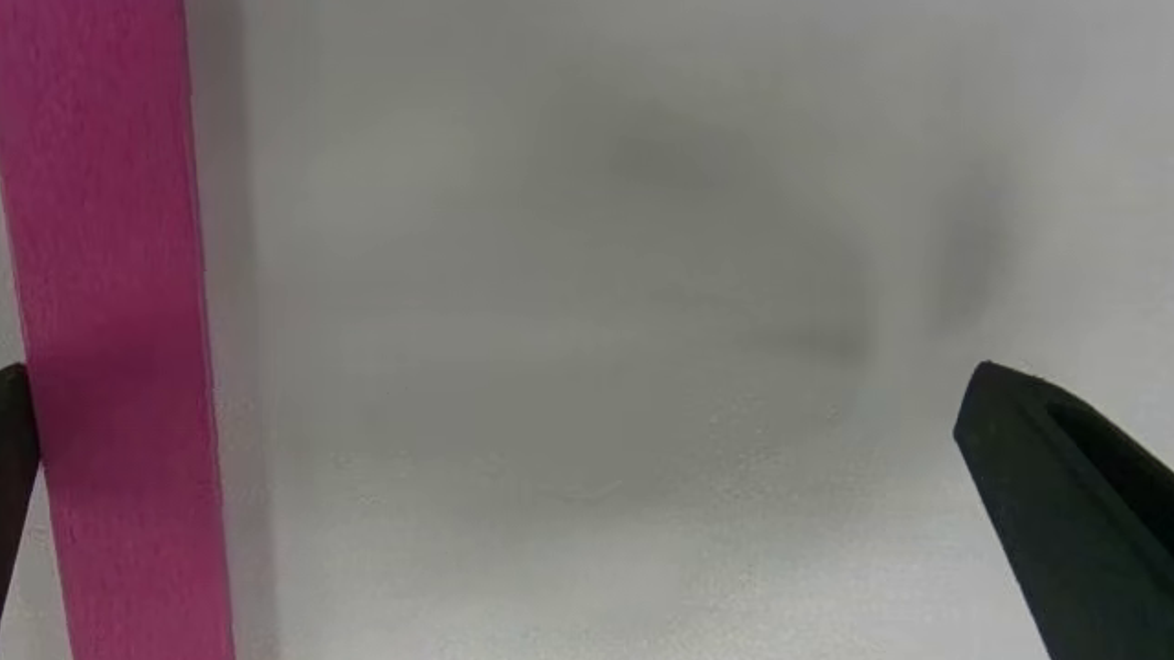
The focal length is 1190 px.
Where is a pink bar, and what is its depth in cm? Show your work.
Position in the image: (110, 352)
Edges: (24, 348), (207, 330)
Apparent span = sqrt((207 - 24)^2 + (348 - 330)^2) = 184 px
Real span: about 1.9 cm
Distance = focal length * real span / apparent span = 1190 * 1.9 / 184 = 12.3 cm
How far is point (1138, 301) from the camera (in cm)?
13.1
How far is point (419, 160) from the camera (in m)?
0.120
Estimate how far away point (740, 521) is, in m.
0.140
